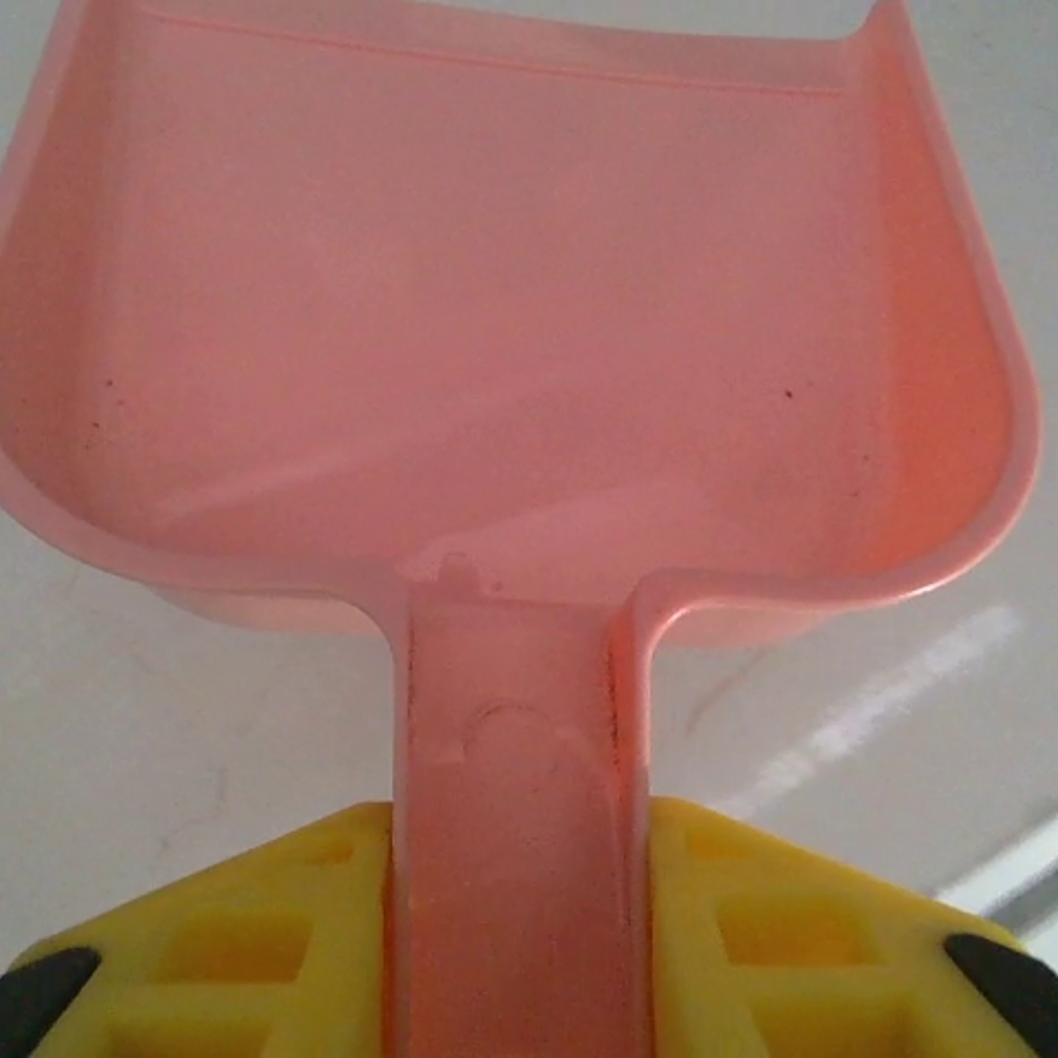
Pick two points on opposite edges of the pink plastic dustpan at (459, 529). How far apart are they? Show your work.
Physical size ≈ 10.8 cm
Opposite edges: (31, 529), (1006, 529)
Size in pixels = 1006 - 31 = 975 px
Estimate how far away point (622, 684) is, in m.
0.086
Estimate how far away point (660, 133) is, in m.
0.154
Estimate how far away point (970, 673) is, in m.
0.203
